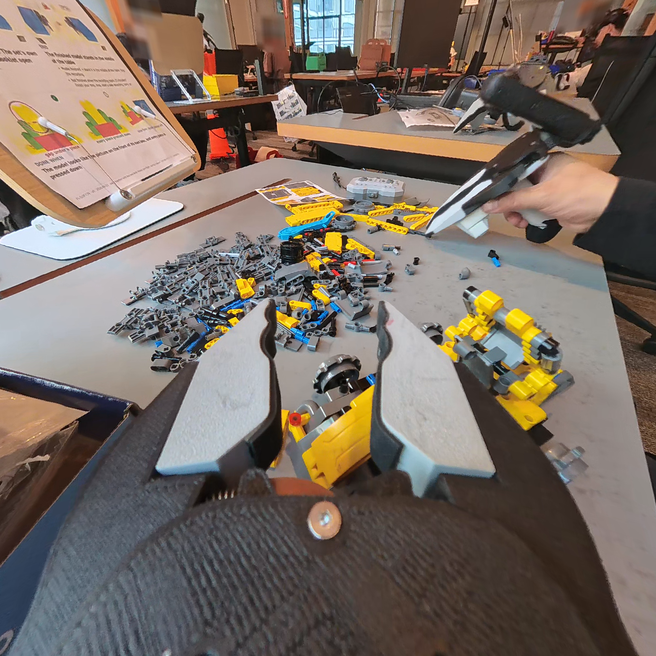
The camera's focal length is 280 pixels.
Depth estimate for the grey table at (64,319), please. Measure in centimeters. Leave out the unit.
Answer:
28.3
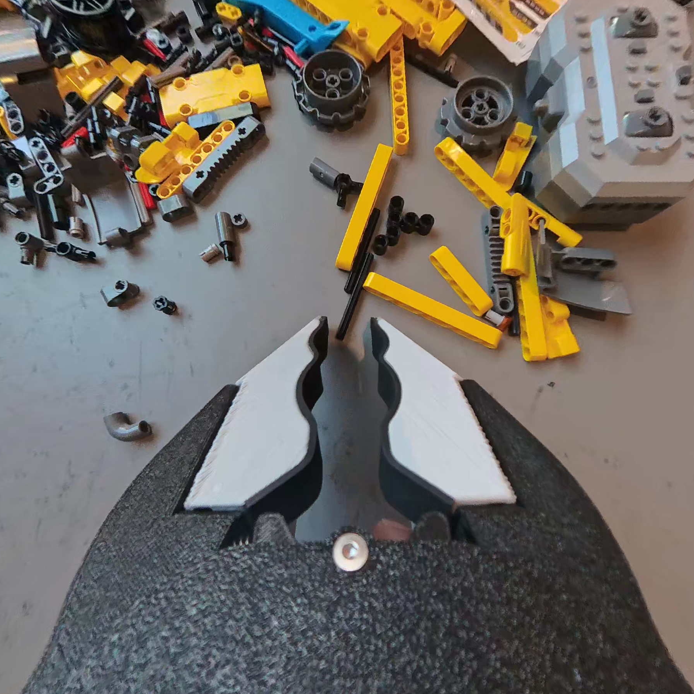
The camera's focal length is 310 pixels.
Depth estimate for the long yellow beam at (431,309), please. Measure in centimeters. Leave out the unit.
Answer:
15.0
